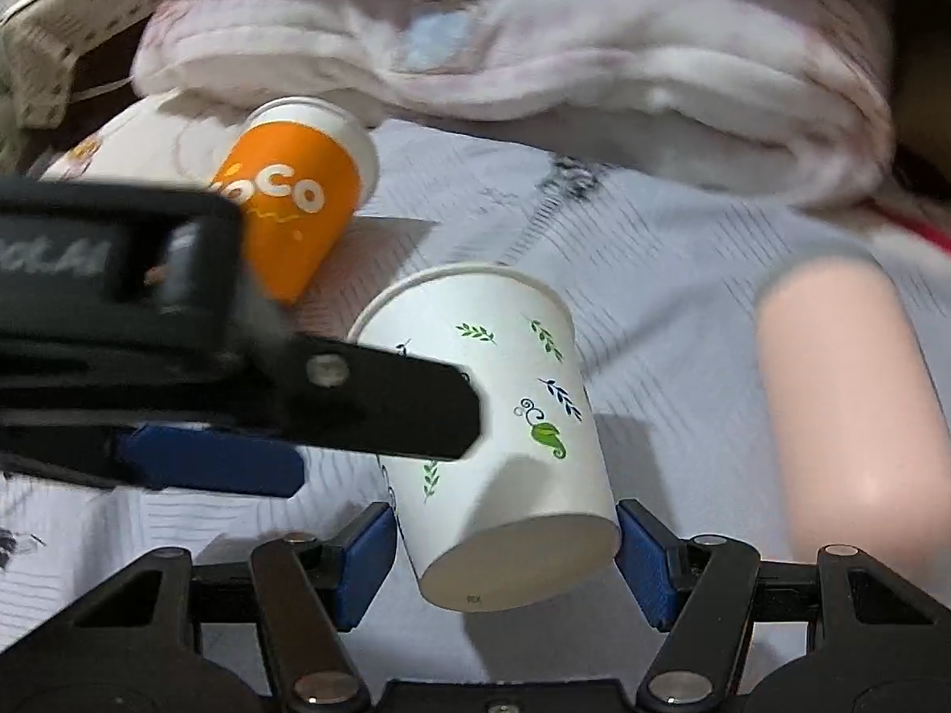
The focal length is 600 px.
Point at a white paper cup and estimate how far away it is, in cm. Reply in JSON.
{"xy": [508, 527], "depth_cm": 12.2}
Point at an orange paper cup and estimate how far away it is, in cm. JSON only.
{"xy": [302, 165], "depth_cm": 29.6}
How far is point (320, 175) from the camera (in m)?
0.304
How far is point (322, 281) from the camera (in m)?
0.329
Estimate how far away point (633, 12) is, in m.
0.283
